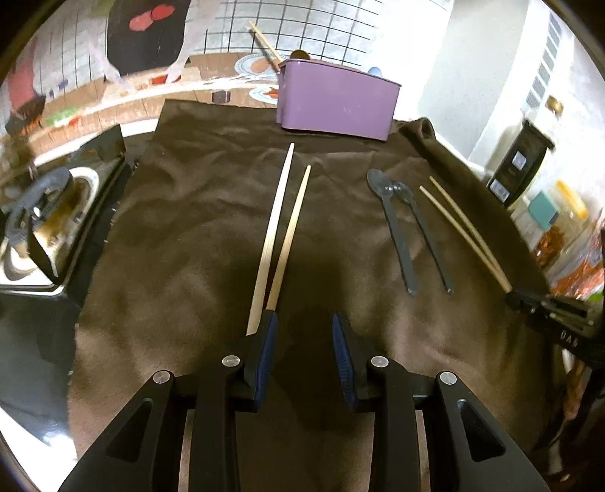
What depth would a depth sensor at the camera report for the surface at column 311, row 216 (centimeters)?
20.4
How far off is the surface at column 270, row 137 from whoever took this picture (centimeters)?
27.7
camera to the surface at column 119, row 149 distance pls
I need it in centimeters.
20.1
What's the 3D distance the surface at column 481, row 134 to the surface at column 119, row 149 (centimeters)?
52.5
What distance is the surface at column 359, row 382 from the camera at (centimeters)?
6.9
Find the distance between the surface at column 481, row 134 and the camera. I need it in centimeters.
25.3
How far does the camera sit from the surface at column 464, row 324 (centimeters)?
16.2
